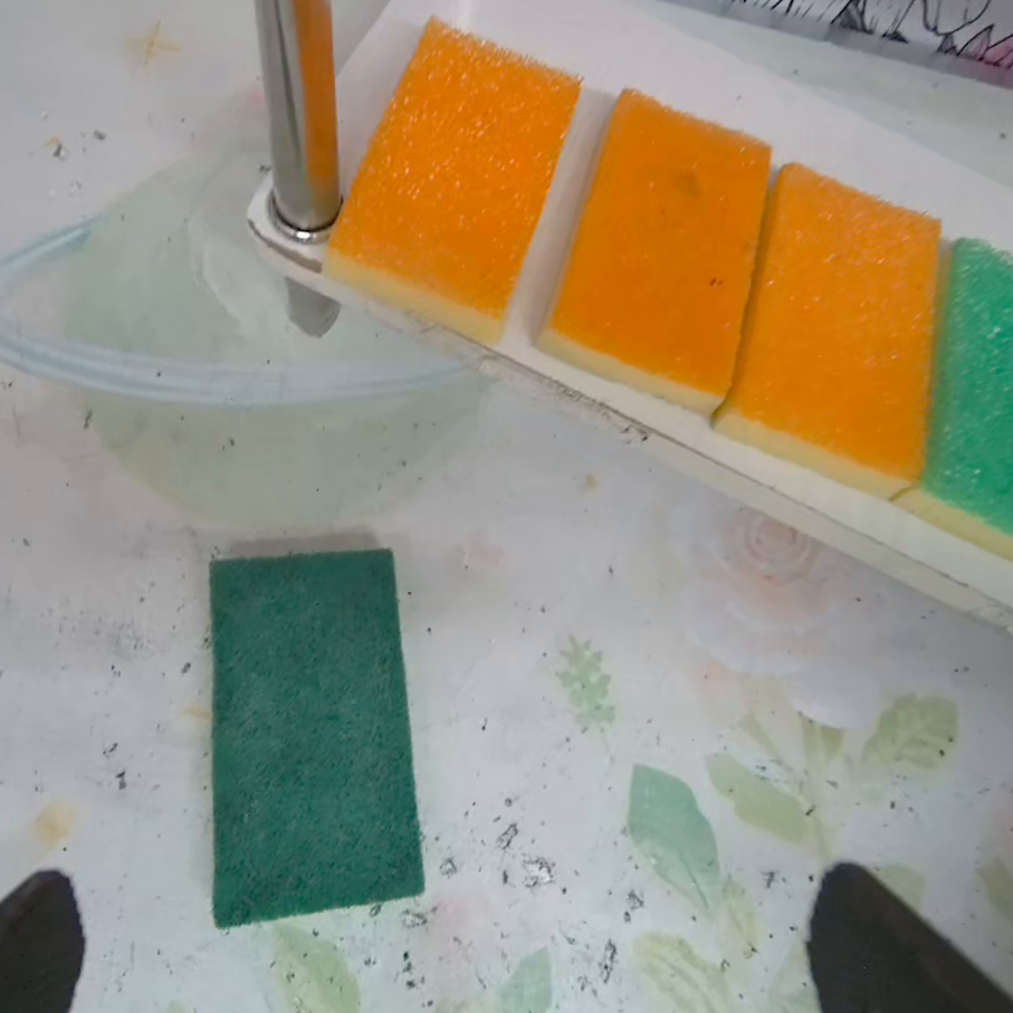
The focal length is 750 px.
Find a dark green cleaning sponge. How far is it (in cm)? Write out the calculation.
Location: (311, 714)
Endpoints: (212, 744), (409, 730)
Size in pixels = √((409 − 212)² + (744 − 730)²) = 197 px
Physical size ≈ 6.8 cm
Depth = focal length × physical size / size in pixels = 750 × 6.8 / 197 = 25.9 cm
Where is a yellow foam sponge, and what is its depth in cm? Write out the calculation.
Location: (451, 183)
Endpoints: (369, 144), (540, 214)
Size in pixels = √((540 − 369)² + (214 − 144)²) = 185 px
Physical size ≈ 6.7 cm
Depth = focal length × physical size / size in pixels = 750 × 6.7 / 185 = 27.2 cm
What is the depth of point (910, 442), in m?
0.267
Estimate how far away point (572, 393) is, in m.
0.280
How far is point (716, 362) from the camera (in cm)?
26.7
